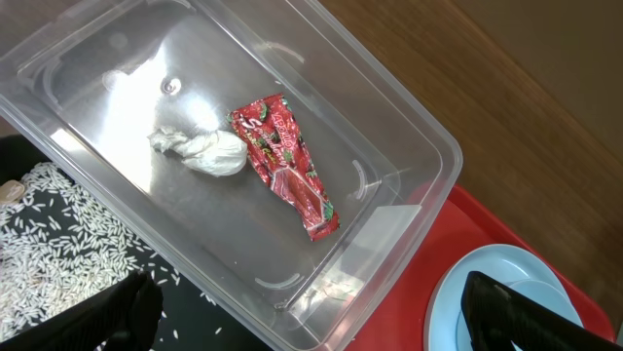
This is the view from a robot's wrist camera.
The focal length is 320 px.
Prompt: how far ahead of the gripper tips is the white tissue at (x=212, y=152) along its axis
(Unit: inches)
Response: 6.2

Prompt: Figure out whether the white tissue at (x=212, y=152) lies left or right of the hand.
Response: left

